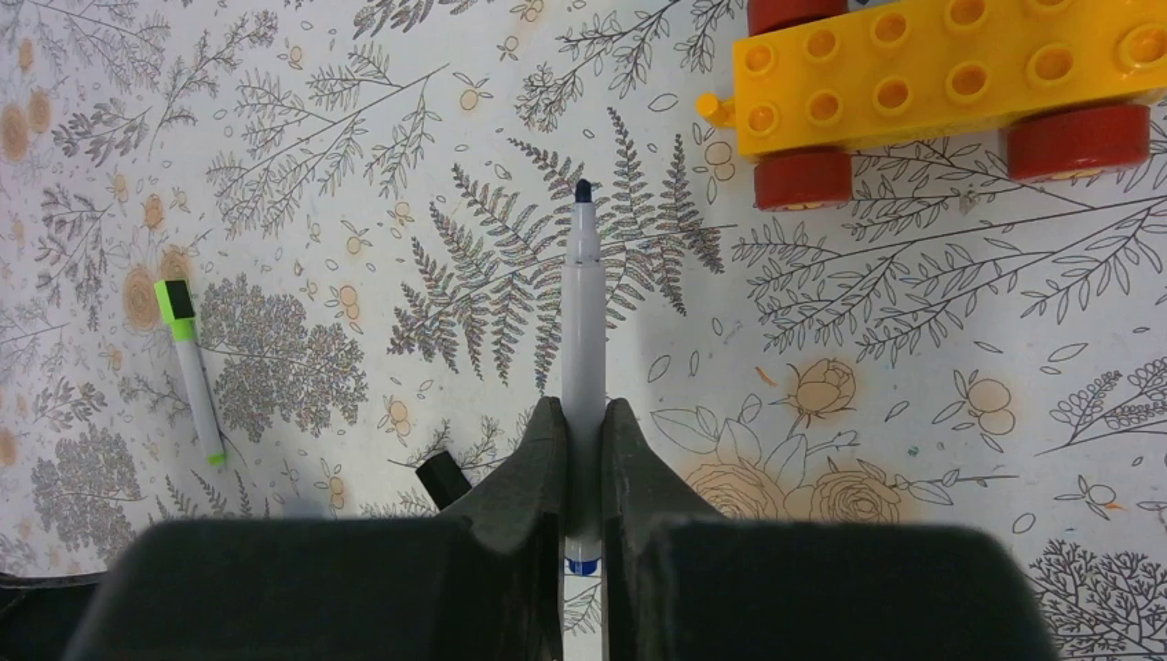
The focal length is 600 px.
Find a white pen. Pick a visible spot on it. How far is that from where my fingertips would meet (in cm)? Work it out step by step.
Where the fingertips would meet: at (585, 410), depth ≈ 14.9 cm
White pen: at (172, 292), depth ≈ 32.8 cm
Ahead = object depth - fingertip depth = 32.8 - 14.9 = 17.9 cm
Right of the fingertips ≈ -23.1 cm
Down from the fingertips ≈ -4.3 cm
Straight-line distance = sqrt(ahead^2 + right^2 + down^2) = sqrt(17.9^2 + (-23.1)^2 + (-4.3)^2) = 29.5 cm
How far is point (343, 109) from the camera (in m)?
0.270
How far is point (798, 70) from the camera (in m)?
0.157
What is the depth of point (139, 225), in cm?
35.2
